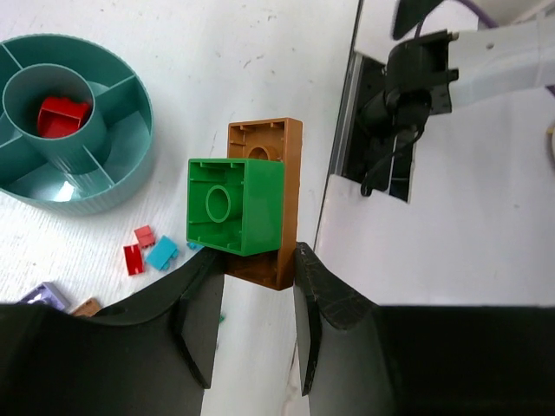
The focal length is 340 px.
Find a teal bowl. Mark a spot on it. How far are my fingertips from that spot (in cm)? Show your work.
Where the fingertips would meet: pixel (258, 249), depth ≈ 14.9 cm
Teal bowl: pixel (83, 172), depth ≈ 33.6 cm
Forward = object depth − fingertip depth = 33.6 − 14.9 = 18.7 cm
Right of the fingertips ≈ -18.1 cm
Down from the fingertips ≈ -5.5 cm
Straight-line distance = √(forward² + right² + down²) = √(18.7² + (-18.1)² + (-5.5)²) = 26.6 cm
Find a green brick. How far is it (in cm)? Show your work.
Pixel: (236, 194)
Edges: (234, 253), (236, 158)
Size in the image = √((236 − 234)² + (253 − 158)²) = 95 px
Actual size ≈ 3.2 cm
Depth = focal length × actual size / size in the image = 340 × 3.2 / 95 = 11.5 cm
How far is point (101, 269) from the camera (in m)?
0.354
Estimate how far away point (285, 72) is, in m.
0.469
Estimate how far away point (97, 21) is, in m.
0.399
